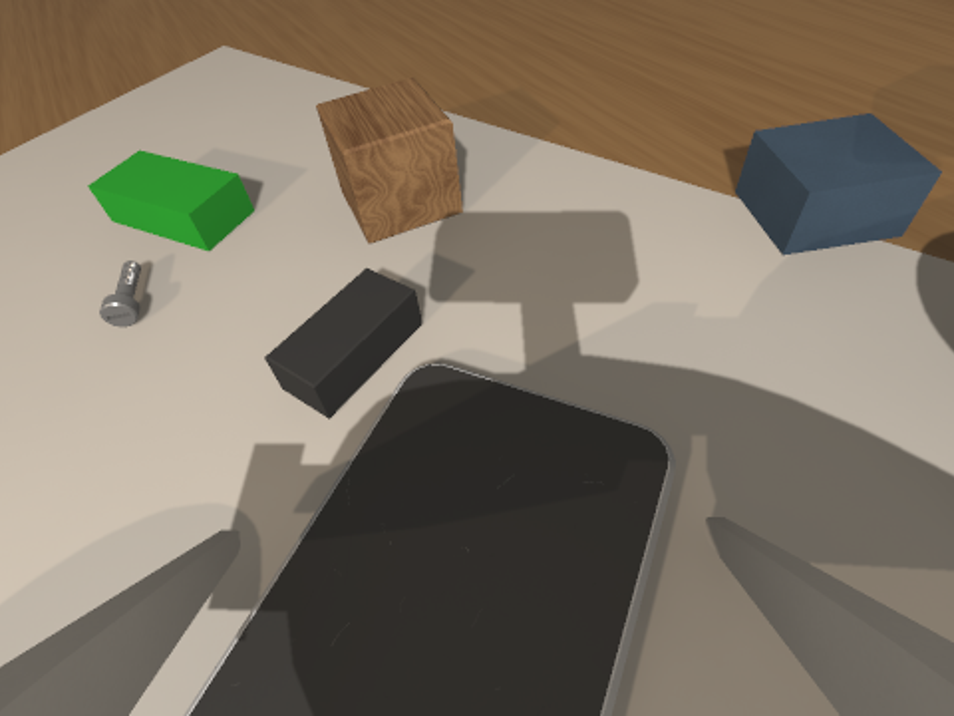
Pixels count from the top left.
### For alignment with the block at (346,341), how much vertical motion in the tool frame does the gripper need, in centimeters?
4.2 up

### how far ahead of the gripper tips is the block at (392,158) along its axis
In centimeters, please.
7.4

### What distance along the pointing axis separates the jaws from the block at (346,341), in centimeters?
3.5

